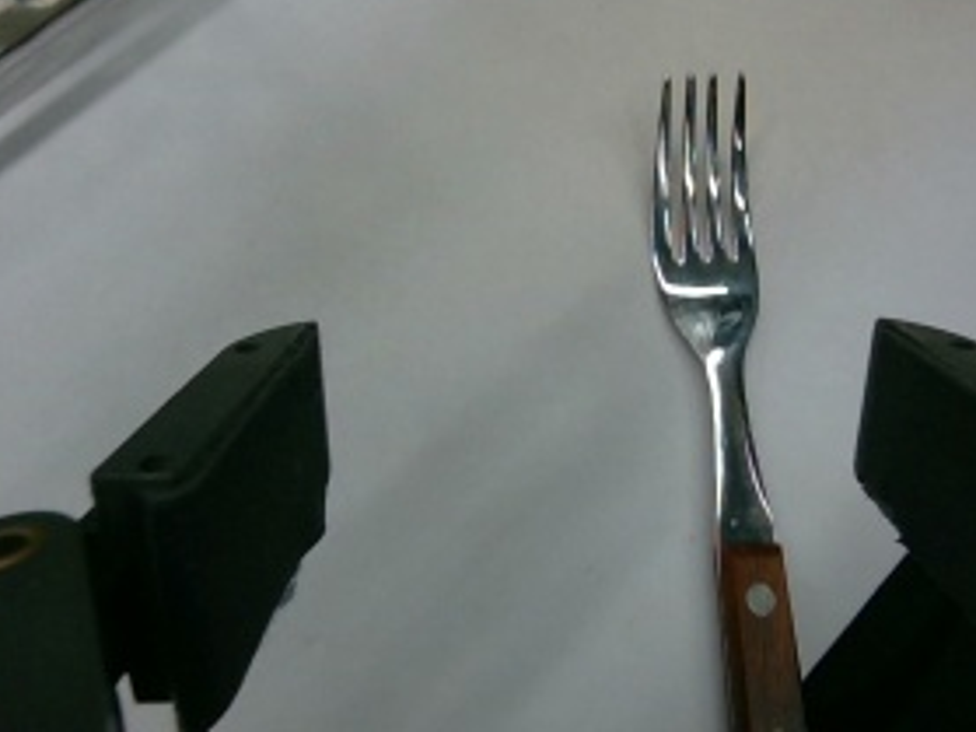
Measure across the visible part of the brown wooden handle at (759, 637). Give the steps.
Physical size ≈ 1.3 cm
Edge pixels: (727, 640), (793, 634)
Size in the image = √((793 − 727)² + (640 − 634)²) = 66 px
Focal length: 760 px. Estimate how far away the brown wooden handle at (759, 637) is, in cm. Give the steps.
Depth = focal length × physical size ÷ size in the image = 760 × 1.3 ÷ 66 = 15.0 cm
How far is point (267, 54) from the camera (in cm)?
19.8
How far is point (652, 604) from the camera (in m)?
0.16
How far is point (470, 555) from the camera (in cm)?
16.1
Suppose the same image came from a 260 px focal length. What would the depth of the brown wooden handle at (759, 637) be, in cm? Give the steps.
Depth = focal length × physical size ÷ size in the image = 260 × 1.3 ÷ 66 = 5.1 cm
